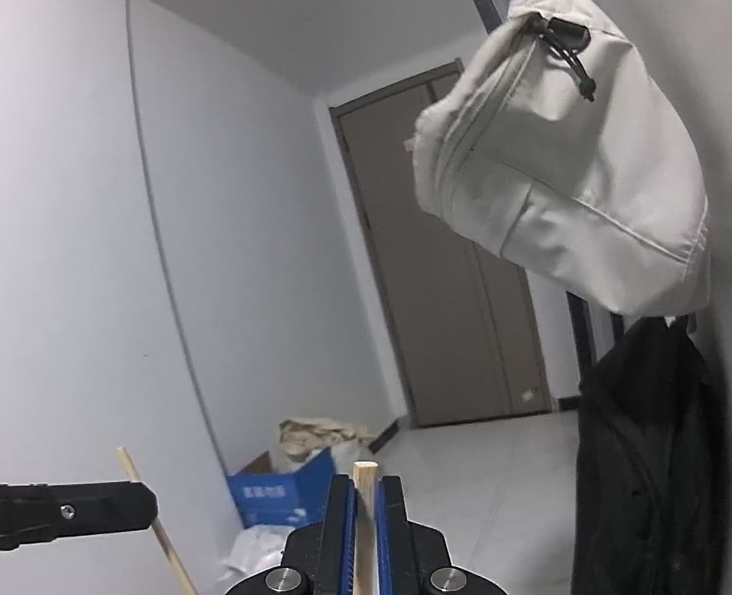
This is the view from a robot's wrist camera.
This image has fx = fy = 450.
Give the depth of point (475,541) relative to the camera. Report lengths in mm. 1266
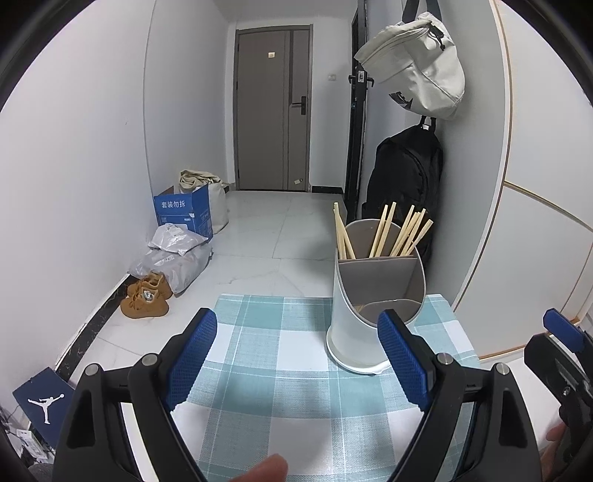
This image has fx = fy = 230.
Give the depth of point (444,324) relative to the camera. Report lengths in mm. 334
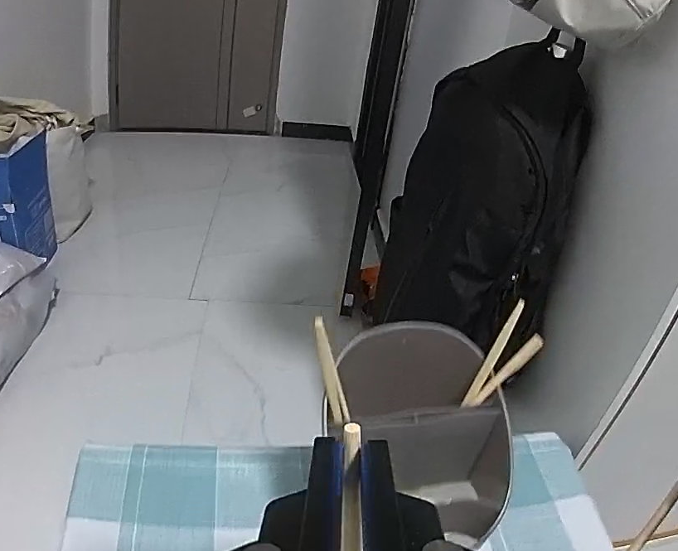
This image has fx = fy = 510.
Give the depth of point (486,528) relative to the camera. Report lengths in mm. 253
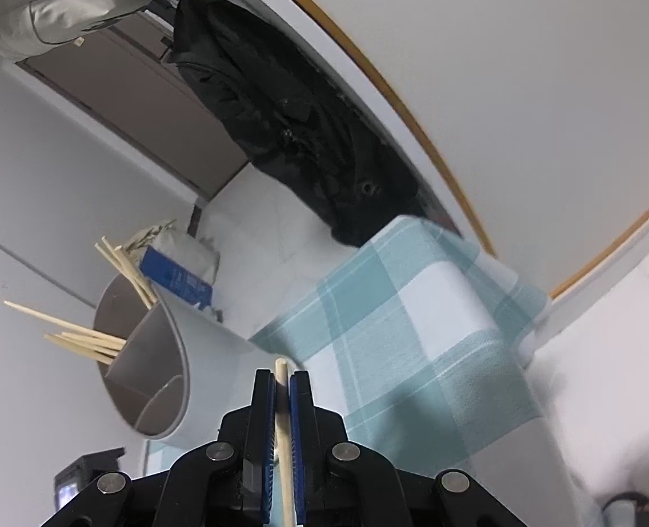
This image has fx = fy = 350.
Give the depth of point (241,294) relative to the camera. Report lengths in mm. 1404
